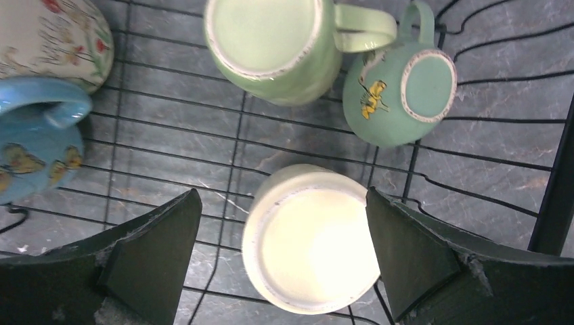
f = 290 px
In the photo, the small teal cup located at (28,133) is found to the left of the gripper.
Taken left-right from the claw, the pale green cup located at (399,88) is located 8.1 cm to the right.
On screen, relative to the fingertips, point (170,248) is lower.
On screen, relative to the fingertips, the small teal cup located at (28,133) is higher.
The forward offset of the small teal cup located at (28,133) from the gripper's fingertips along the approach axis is 7.3 cm.
